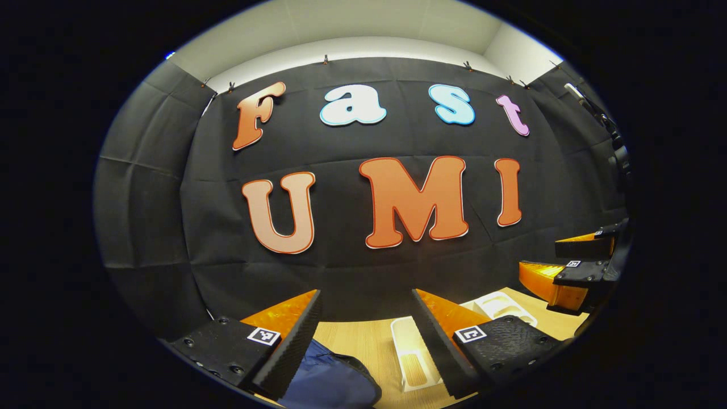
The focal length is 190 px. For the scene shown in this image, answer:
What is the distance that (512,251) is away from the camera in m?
0.562

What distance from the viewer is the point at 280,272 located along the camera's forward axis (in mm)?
635

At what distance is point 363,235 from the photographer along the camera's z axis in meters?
0.587

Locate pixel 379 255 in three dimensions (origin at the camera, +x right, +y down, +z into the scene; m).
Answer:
(0.061, 0.181, 0.591)

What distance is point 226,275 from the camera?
1.931 ft

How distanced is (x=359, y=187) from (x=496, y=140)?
1.982 feet

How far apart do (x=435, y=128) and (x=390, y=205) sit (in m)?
0.362

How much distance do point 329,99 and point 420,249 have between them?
2.351 feet

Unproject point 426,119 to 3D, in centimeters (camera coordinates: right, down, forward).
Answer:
(24.0, -37.2, 56.4)

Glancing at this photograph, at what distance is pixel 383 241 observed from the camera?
577 mm

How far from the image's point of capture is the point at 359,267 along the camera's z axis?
60.2 cm

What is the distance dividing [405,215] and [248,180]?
2.006 ft

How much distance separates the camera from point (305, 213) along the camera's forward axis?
0.600m

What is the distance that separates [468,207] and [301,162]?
24.26 inches

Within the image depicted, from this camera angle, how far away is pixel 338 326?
60.9 centimetres

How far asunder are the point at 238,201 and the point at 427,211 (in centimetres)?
72.7

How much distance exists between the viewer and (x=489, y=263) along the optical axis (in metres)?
0.571

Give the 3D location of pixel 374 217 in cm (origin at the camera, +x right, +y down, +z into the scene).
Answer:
(4.2, 3.6, 57.5)
